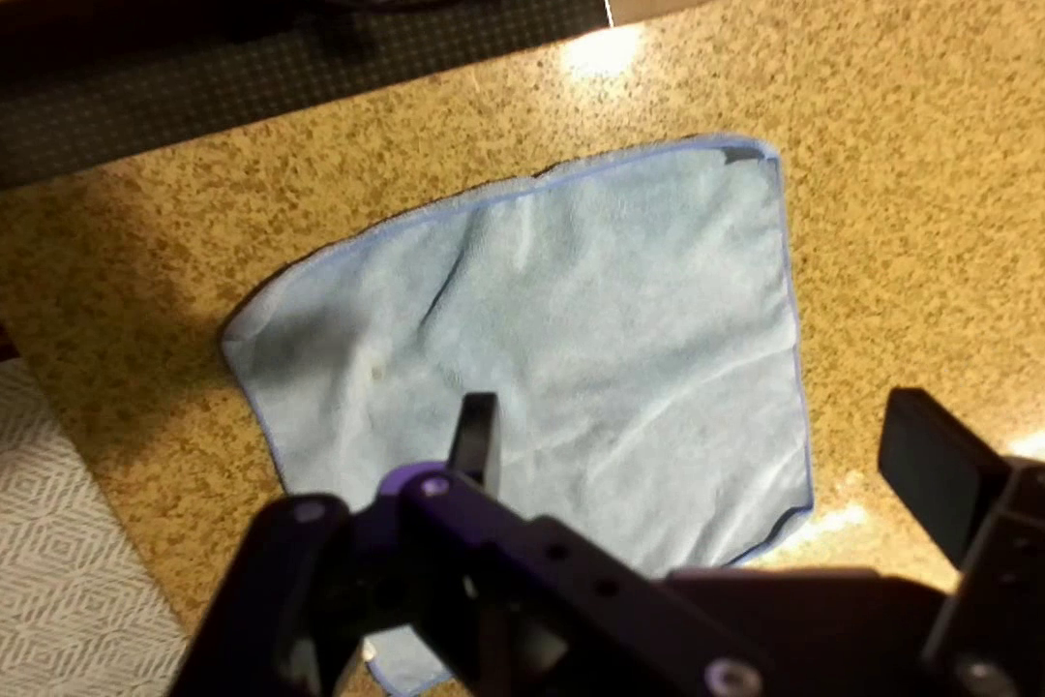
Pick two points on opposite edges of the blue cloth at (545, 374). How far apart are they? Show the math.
Real span: about 39.6 cm
Edge pixels: (255, 413), (799, 340)
Span in the image = sqrt((799 - 255)^2 + (413 - 340)^2) = 549 px
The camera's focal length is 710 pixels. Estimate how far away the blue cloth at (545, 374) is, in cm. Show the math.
Depth = focal length * real span / span in the image = 710 * 39.6 / 549 = 51.2 cm
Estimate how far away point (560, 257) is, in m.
0.486
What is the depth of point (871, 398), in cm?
58.7
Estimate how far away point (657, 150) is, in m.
0.472
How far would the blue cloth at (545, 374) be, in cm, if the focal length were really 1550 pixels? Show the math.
Depth = focal length * real span / span in the image = 1550 * 39.6 / 549 = 111.8 cm
